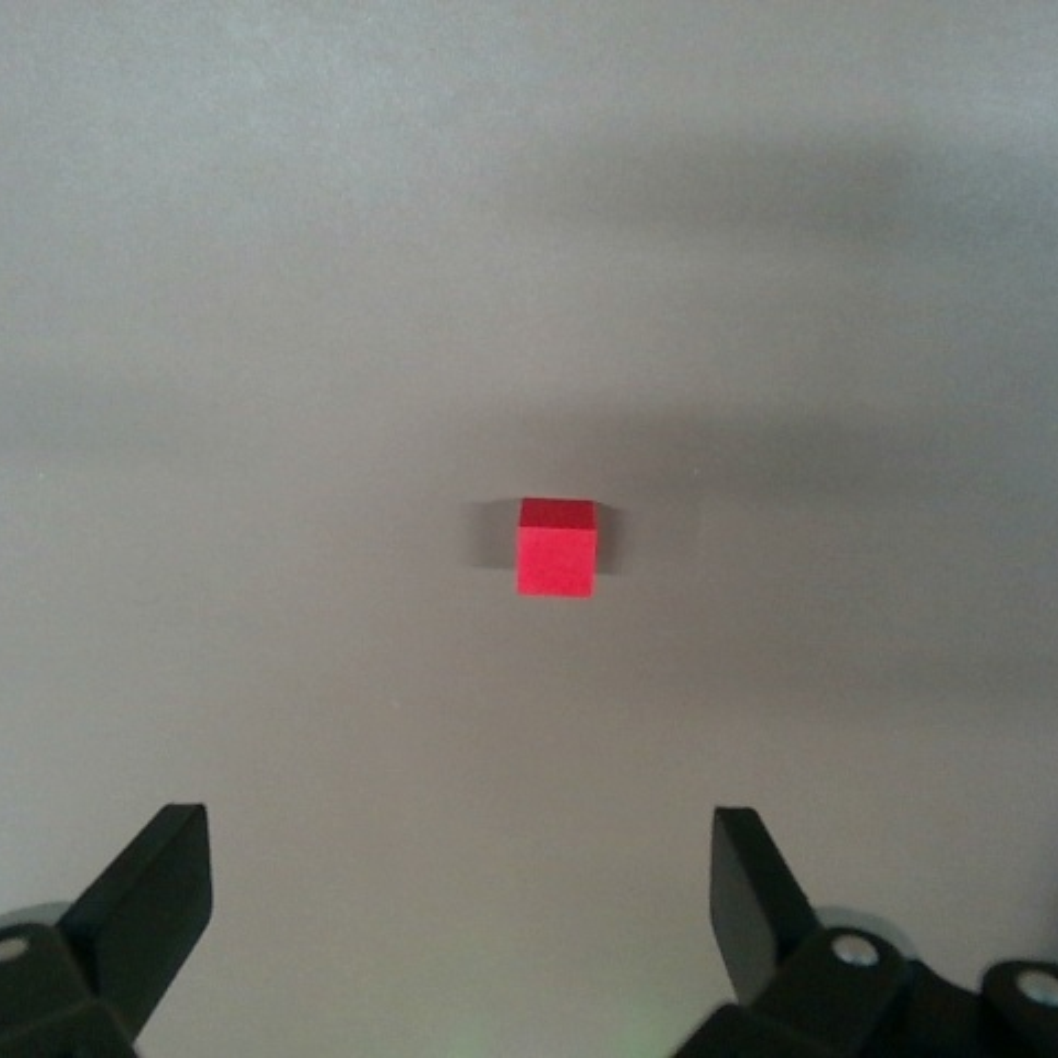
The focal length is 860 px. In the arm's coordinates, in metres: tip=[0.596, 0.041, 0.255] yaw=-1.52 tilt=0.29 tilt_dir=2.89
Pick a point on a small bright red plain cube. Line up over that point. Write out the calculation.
Small bright red plain cube: pixel (556, 530)
Going straight down, the gripper lands at: (539, 477)
Error right in the image ≈ 0.009 m
Error up in the image ≈ -0.014 m
Image right, in the arm's axes = (cos(yaw), sin(yaw)) = (cos(-1.52), sin(-1.52)) = (0.051, -0.999)
Image up, in the arm's axes = (-sin(yaw), cos(yaw)) = (0.999, 0.051)
Move = error right × image right + error up × image up = 0.009 × (0.051, -0.999) + (-0.014) × (0.999, 0.051) = (-0.014, -0.010) m
New position = tip + move = (0.596, 0.041) + (-0.014, -0.010) = (0.582, 0.031) m
Length of the move = √((-0.014)² + (-0.010)²) = 0.017 m
Lined up before moving (within 0.02 m)? 0.017 < 0.02, so yes
